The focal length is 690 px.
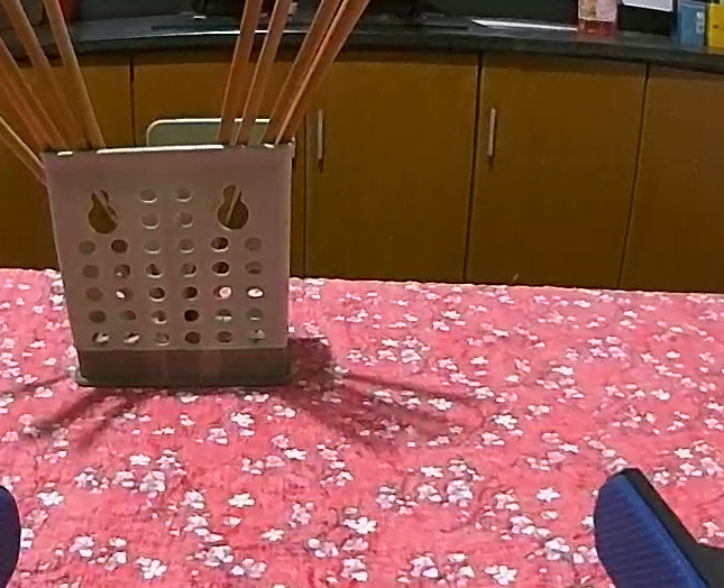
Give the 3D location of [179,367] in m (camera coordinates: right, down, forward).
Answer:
(-0.106, 0.043, 0.393)

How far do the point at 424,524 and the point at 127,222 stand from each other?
214 mm

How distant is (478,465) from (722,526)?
13.1 cm

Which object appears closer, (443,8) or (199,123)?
(199,123)

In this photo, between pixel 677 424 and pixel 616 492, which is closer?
pixel 616 492

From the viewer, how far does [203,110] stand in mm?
1439

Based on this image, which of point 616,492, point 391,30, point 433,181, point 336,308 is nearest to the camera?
point 616,492

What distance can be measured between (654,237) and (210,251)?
1.54 metres

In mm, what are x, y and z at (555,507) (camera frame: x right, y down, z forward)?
(94, 102, 313)

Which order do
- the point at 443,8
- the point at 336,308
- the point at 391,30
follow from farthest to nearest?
the point at 443,8
the point at 391,30
the point at 336,308

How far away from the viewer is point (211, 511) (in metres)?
0.30

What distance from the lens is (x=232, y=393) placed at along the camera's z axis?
1.300 feet

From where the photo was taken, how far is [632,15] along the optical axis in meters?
1.94

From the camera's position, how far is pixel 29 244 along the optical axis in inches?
60.02

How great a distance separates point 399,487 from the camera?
0.33m

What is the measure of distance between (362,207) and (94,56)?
2.257 ft

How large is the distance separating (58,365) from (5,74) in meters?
0.19

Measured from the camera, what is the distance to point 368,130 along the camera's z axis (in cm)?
149.2

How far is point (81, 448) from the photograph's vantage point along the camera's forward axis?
0.33m

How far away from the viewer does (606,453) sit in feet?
1.16

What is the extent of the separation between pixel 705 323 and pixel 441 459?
0.29m

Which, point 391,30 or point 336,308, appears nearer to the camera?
point 336,308

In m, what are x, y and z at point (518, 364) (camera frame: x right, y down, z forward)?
(0.101, 0.045, 0.441)
